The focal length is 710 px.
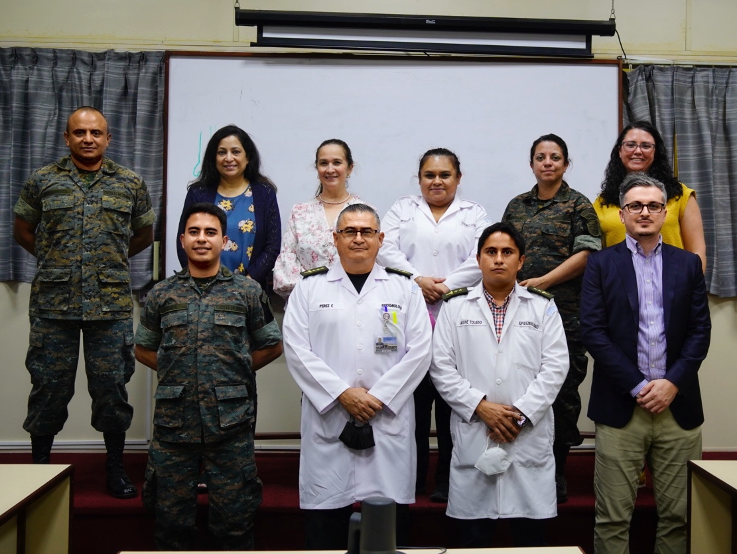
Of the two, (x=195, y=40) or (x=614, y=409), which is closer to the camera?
(x=614, y=409)

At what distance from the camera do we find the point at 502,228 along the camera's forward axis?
274 cm

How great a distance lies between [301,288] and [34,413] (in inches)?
50.8

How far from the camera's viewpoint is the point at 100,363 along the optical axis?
3051 mm

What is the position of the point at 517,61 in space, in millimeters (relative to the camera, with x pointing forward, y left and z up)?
(4168, -873, 1260)

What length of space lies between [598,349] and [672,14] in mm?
2766

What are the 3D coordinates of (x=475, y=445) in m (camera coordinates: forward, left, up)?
(2.62, -0.39, -0.62)

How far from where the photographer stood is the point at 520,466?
261cm

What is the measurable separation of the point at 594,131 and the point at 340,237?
83.0 inches

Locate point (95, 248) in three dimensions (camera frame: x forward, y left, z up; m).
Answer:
(3.07, 1.18, 0.12)

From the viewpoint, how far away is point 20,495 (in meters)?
2.16

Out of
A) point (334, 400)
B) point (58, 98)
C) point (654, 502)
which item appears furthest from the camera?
point (58, 98)

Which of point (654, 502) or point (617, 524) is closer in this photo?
point (617, 524)

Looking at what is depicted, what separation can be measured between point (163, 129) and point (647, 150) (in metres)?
2.61

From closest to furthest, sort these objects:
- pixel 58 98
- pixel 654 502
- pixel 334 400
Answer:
pixel 334 400, pixel 654 502, pixel 58 98

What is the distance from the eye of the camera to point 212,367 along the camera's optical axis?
264 cm

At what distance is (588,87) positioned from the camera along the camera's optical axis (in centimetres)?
416

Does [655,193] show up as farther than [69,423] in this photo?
No

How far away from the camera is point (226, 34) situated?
4.30 m

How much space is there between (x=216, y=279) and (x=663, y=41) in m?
3.26

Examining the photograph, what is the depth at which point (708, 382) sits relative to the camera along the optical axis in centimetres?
437

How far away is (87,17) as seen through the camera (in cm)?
427

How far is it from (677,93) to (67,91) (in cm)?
360
